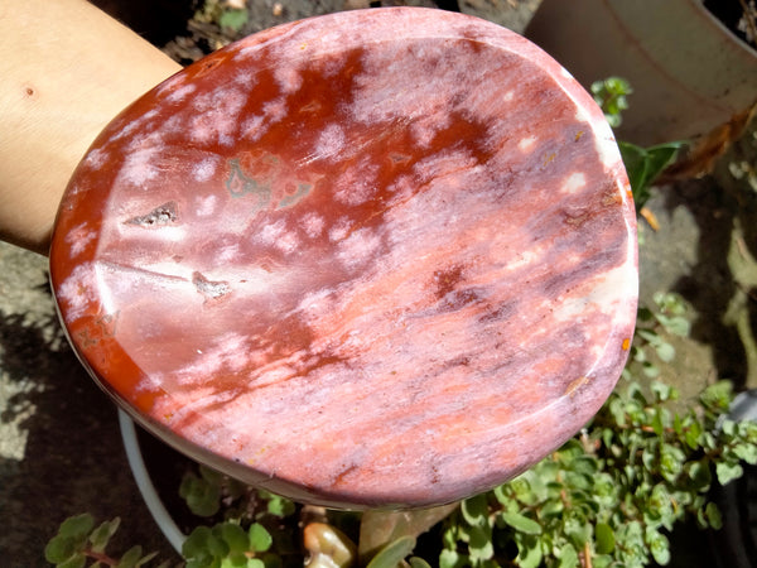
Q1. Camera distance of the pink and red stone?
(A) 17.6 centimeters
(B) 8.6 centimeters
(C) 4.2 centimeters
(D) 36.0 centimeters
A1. D

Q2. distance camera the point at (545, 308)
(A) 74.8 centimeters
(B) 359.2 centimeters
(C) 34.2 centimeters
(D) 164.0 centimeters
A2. C

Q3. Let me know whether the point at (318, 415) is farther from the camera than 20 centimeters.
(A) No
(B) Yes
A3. B

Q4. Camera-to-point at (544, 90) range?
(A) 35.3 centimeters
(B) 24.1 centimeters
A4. A

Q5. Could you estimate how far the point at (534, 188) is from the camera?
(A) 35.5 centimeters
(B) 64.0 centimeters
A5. A

